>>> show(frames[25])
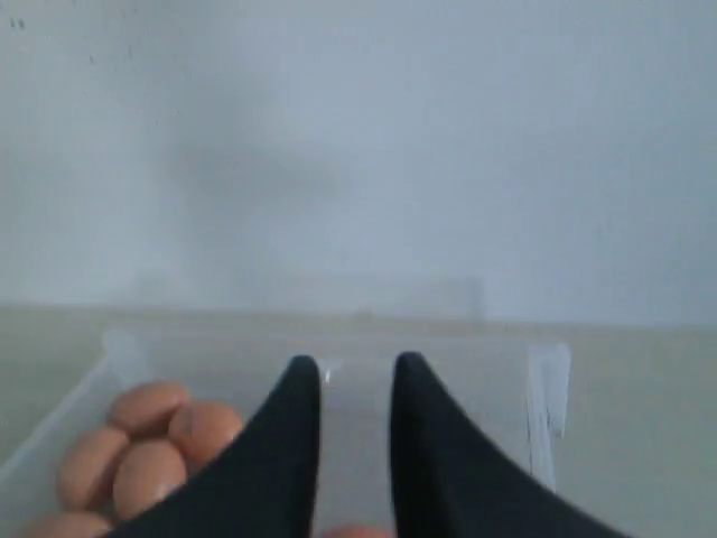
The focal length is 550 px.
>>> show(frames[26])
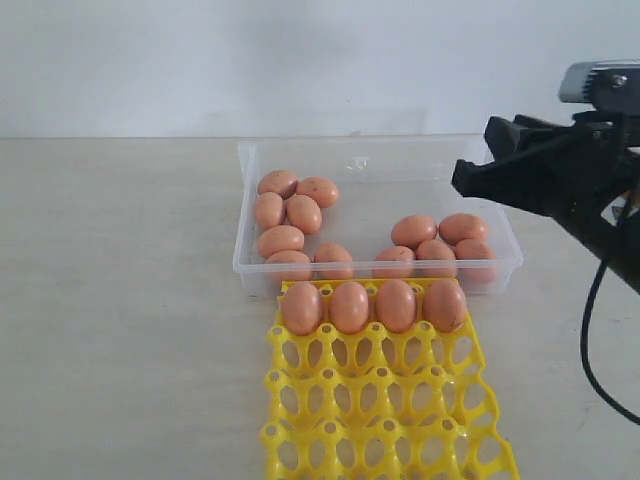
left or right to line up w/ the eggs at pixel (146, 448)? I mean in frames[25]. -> Left
